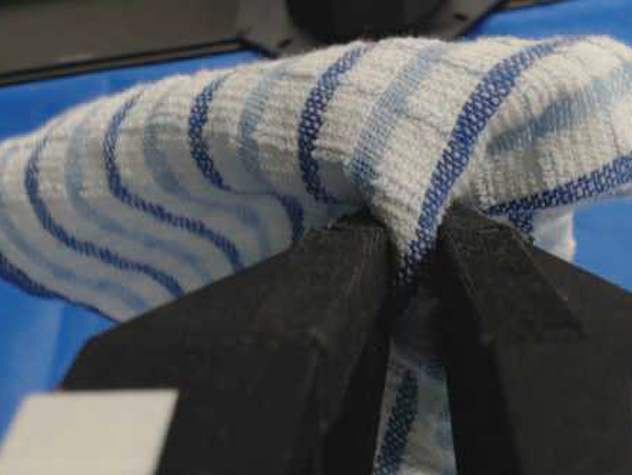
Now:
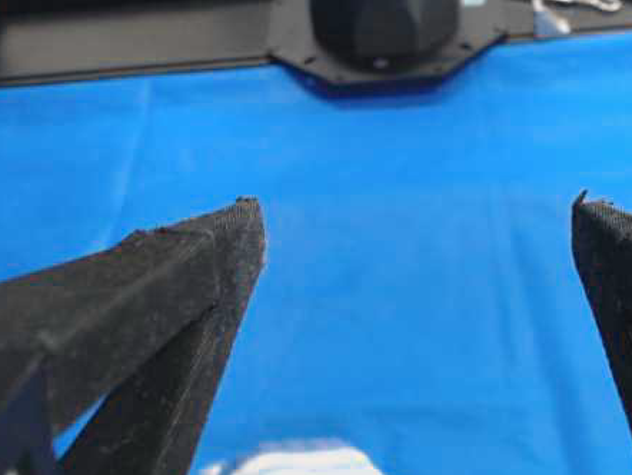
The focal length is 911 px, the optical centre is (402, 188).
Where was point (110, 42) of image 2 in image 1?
[67, 30]
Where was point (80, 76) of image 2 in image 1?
[34, 75]
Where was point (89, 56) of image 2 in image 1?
[43, 49]
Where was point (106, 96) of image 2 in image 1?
[62, 98]
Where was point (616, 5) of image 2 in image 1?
out of view
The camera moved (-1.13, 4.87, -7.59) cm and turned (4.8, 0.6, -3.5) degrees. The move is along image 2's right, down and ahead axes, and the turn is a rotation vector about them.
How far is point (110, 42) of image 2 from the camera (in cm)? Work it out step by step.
Match in image 1: (67, 30)
Lens distortion: small
Without the rotation = (67, 30) rotated by (-4.8, -0.6, 3.5) degrees = (68, 87)
Parallax in y = 87 - 42 = 45 px
Pixels from centre = 87 - 188 = -101 px
Depth = (focal length · move down - pixels from centre · move ahead) / parallax = (911 · 4.87 - (-101) · (-7.59)) / 45 = (4436.57 - 766.59) / 45 = 3669.98 / 45 = 81.6 cm
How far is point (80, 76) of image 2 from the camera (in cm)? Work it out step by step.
Match in image 1: (34, 75)
Lens distortion: small
Without the rotation = (34, 75) rotated by (-4.8, -0.6, 3.5) degrees = (31, 129)
Parallax in y = 129 - 76 = 53 px
Pixels from centre = 129 - 188 = -59 px
Depth = (focal length · move down - pixels from centre · move ahead) / parallax = (911 · 4.87 - (-59) · (-7.59)) / 53 = (4436.57 - 447.81) / 53 = 3988.76 / 53 = 75.3 cm
